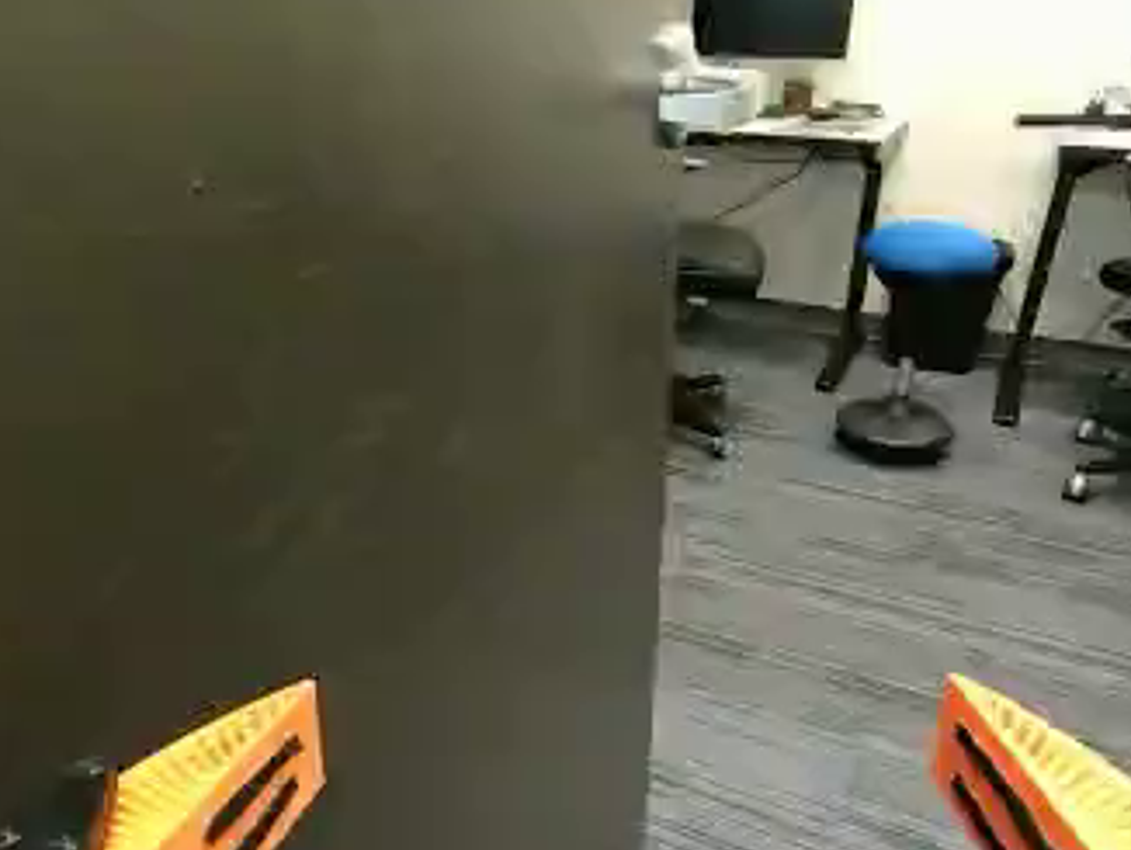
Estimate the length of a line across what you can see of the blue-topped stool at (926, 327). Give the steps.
Actual size ≈ 60.6 cm
Opposite edges: (905, 462), (943, 222)
Size in the image = √((943 − 905)² + (462 − 222)²) = 243 px
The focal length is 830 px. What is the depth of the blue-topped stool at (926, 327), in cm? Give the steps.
Distance from the camera = focal length × actual size ÷ size in the image = 830 × 60.6 ÷ 243 = 207.0 cm
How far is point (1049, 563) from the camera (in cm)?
186.8
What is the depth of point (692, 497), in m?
2.106
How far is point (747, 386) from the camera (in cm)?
274.7
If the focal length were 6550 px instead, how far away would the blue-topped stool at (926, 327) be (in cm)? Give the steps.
Distance from the camera = focal length × actual size ÷ size in the image = 6550 × 60.6 ÷ 243 = 1633.5 cm
